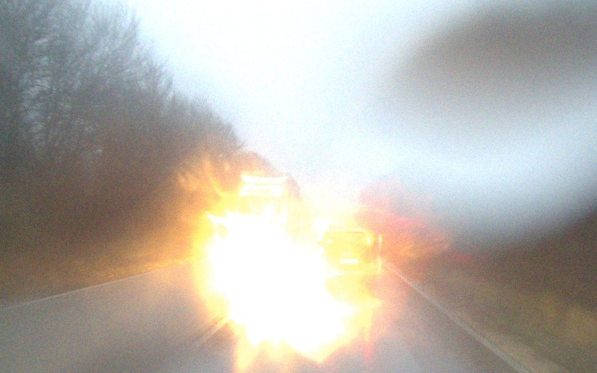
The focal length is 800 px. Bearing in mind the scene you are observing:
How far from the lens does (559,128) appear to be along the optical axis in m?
32.8

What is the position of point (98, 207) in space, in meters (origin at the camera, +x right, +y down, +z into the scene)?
(-8.24, 0.85, 33.90)

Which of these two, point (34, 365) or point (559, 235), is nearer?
point (34, 365)

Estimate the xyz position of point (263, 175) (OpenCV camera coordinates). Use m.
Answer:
(-1.89, -0.55, 43.64)

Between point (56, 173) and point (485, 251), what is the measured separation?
2080cm

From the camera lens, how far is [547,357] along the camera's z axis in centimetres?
943

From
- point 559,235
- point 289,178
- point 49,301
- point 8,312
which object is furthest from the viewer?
point 289,178

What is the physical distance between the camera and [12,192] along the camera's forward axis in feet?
80.3

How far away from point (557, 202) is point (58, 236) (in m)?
17.8

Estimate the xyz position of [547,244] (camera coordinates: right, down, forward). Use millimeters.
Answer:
(8514, 1882, 26961)

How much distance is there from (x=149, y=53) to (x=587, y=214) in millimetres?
21687

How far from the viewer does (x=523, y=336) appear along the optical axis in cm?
1107

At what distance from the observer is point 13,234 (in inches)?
993

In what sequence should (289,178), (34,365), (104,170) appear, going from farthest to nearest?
1. (289,178)
2. (104,170)
3. (34,365)

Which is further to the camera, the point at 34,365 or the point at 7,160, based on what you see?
the point at 7,160

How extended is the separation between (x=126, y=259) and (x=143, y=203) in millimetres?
8447

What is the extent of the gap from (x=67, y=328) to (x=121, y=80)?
26.4 meters

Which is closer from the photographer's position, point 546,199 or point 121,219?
point 546,199

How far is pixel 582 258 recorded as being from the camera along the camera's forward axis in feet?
80.1

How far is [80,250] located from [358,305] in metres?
11.8

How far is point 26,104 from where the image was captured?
98.2 feet

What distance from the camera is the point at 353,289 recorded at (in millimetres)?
23004

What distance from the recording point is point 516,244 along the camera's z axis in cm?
3143
